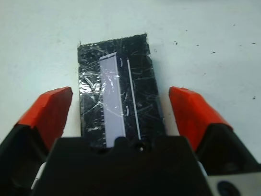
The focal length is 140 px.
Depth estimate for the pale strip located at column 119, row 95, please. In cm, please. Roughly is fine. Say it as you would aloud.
ten centimetres
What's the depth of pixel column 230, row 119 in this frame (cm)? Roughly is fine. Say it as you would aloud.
eleven centimetres
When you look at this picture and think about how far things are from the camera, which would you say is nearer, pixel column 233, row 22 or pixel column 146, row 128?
pixel column 146, row 128
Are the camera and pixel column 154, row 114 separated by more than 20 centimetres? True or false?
false
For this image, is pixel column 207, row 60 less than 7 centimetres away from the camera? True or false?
false
